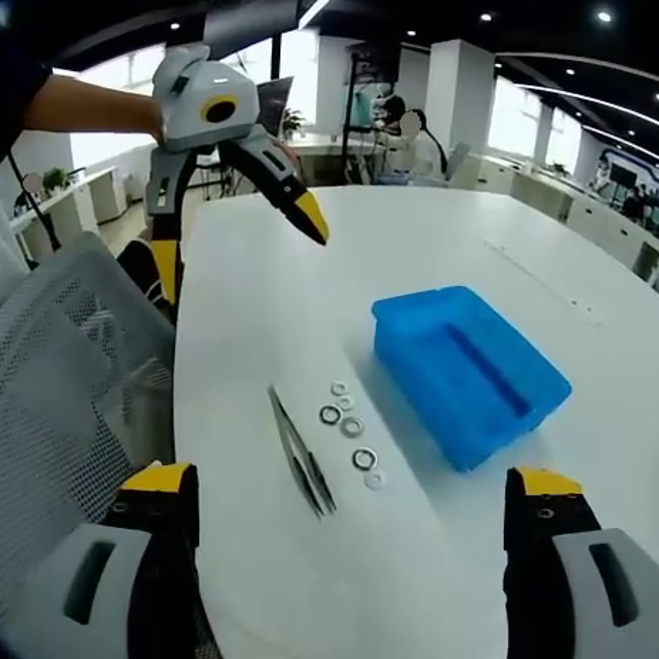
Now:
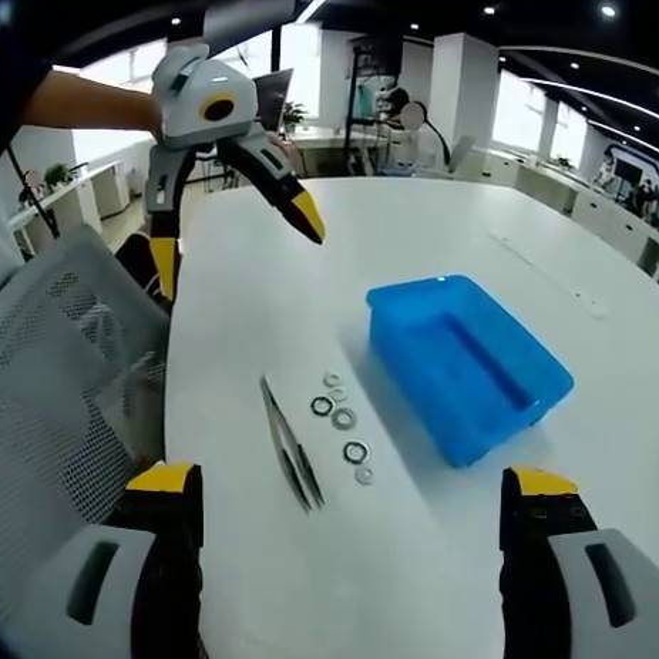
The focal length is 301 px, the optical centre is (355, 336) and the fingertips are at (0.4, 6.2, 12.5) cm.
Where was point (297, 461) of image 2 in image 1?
[309, 468]
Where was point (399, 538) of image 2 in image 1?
[407, 540]
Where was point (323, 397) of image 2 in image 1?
[331, 406]
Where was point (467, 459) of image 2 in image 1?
[470, 463]
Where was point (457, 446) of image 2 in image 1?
[461, 451]
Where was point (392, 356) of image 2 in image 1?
[397, 366]
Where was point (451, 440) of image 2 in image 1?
[456, 445]
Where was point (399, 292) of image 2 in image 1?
[403, 303]
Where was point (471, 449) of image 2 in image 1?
[475, 453]
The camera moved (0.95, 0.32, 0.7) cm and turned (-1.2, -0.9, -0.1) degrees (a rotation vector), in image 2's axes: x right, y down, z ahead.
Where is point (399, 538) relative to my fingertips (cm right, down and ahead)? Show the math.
In image 1: (407, 540)
Lens distortion: too large to triangulate
Estimated depth ≈ 16.0 cm
Right of the camera ≈ 2.8 cm
Down from the camera ≈ 13.0 cm
Offset = (right, down, depth) - fingertips = (2.8, 13.0, 16.0) - (0.4, 6.2, 12.5) = (2.4, 6.8, 3.5) cm
If I closed now, would that point be between the fingertips? no
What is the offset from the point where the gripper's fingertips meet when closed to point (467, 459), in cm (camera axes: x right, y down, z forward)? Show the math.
In image 1: (470, 463)
Lens distortion: too large to triangulate
Estimated depth ≈ 18.4 cm
Right of the camera ≈ 7.7 cm
Down from the camera ≈ 8.4 cm
Offset = (right, down, depth) - fingertips = (7.7, 8.4, 18.4) - (0.4, 6.2, 12.5) = (7.3, 2.2, 5.9) cm
If I closed now, would that point be between the fingertips? no
